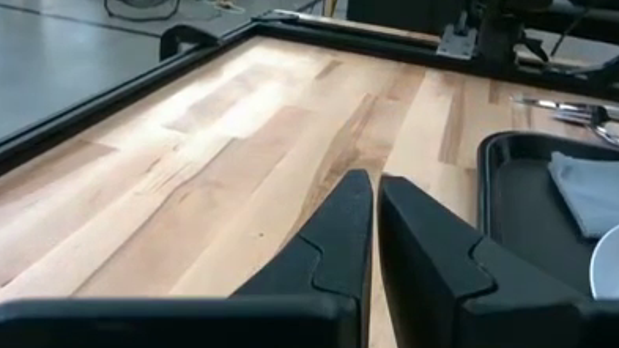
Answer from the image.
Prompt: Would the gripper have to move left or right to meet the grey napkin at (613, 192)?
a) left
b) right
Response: b) right

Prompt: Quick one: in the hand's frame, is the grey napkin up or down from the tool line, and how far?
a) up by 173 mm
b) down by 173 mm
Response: b) down by 173 mm

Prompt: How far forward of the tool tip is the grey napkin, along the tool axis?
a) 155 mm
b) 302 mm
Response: b) 302 mm

